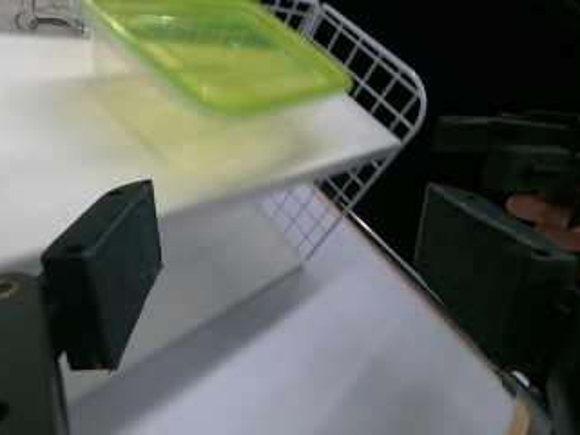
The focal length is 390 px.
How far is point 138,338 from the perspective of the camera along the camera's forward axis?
1.082 feet

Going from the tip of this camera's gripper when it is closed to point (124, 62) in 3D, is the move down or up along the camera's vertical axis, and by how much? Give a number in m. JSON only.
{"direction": "up", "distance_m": 0.077}

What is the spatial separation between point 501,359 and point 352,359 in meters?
0.376

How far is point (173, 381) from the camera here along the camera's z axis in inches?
12.75

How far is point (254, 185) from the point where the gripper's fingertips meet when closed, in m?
0.125

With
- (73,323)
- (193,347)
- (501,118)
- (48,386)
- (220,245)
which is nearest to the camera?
(48,386)

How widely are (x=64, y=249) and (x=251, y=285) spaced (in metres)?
0.369

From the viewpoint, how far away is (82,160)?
0.187 m

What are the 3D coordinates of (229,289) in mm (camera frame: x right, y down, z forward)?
(-65, 75, 412)

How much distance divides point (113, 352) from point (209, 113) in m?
0.124

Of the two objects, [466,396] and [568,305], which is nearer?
[568,305]

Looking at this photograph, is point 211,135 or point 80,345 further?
point 211,135

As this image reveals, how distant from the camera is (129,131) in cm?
21.5

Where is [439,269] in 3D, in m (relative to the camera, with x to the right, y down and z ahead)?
(0.038, 0.013, 0.103)

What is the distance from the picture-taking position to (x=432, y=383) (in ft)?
1.554

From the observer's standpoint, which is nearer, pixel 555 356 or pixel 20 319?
pixel 20 319

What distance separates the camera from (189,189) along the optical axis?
203 millimetres

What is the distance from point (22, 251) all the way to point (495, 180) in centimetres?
23.0

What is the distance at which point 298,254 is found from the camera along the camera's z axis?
1.657 ft

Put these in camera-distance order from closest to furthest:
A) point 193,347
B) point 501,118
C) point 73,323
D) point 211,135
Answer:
point 73,323, point 211,135, point 501,118, point 193,347

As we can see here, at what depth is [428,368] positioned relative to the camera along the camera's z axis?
486mm

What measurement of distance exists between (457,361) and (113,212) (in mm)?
542

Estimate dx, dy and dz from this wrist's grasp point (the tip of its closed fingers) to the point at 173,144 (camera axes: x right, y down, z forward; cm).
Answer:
(-5.9, -3.4, 9.6)

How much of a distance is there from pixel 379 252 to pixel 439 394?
210mm

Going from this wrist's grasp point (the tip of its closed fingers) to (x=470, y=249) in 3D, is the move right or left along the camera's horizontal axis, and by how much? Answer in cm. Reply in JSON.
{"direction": "right", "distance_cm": 4.3}

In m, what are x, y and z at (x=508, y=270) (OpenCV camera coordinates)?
(0.043, 0.011, 0.080)

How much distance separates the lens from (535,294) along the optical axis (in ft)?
0.255
